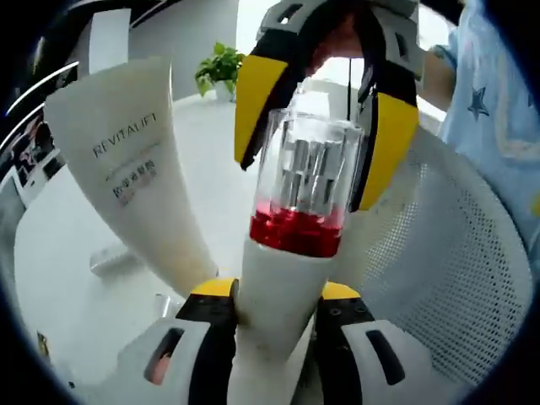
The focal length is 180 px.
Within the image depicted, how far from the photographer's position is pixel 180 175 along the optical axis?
0.260 ft

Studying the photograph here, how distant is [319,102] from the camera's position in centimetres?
96.9

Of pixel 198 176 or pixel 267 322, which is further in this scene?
pixel 198 176

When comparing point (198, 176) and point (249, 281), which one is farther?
point (198, 176)

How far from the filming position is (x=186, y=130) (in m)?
0.507

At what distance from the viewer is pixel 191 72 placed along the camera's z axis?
2.027m

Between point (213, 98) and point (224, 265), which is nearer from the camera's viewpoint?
point (224, 265)

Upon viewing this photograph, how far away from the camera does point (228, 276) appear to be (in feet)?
0.563

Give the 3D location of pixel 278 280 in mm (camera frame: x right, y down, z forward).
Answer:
(2, 31, 66)

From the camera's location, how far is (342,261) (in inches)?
7.30

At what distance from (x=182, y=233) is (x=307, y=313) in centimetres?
7.7

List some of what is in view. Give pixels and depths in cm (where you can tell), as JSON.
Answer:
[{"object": "pump bottle", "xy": [291, 253], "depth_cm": 6.3}, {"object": "white mesh basket", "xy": [456, 278]}, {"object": "white table", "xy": [59, 253]}, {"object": "wide white tube", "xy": [135, 177], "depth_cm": 5.3}]

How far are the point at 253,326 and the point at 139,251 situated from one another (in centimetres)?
6.7

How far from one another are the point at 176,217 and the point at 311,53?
10.2 cm

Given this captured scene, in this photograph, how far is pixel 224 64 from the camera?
0.755 m

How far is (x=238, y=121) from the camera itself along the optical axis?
0.216 ft

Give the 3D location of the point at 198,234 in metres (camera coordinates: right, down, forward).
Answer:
(-0.047, 0.020, 0.105)

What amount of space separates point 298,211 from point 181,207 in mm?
59
